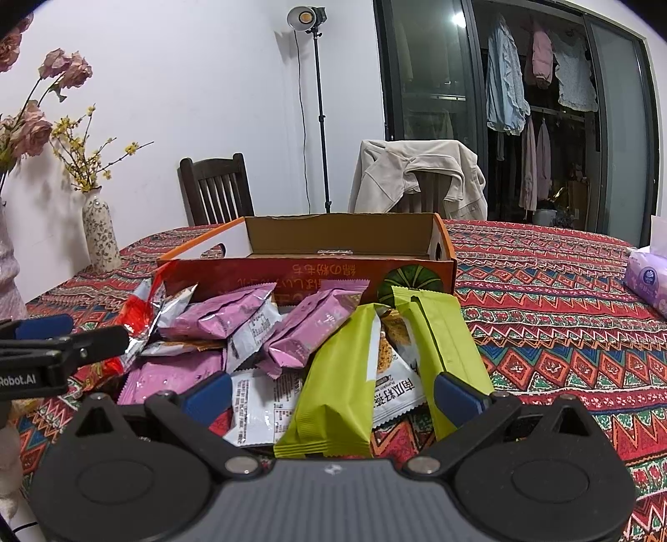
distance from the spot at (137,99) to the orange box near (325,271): 0.9 metres
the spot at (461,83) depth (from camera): 1.6 metres
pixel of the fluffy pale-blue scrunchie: fluffy pale-blue scrunchie not visible
